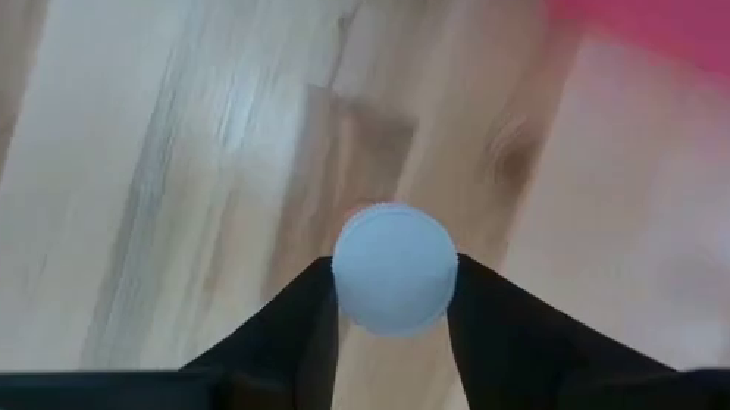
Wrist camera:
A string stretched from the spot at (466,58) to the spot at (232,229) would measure 0.099 metres.
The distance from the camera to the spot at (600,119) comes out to 0.166 metres.
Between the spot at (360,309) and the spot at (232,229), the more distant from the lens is the spot at (232,229).
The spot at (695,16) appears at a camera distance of 0.162 metres.
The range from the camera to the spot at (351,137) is 0.162 metres.
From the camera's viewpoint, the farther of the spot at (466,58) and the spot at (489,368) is the spot at (466,58).
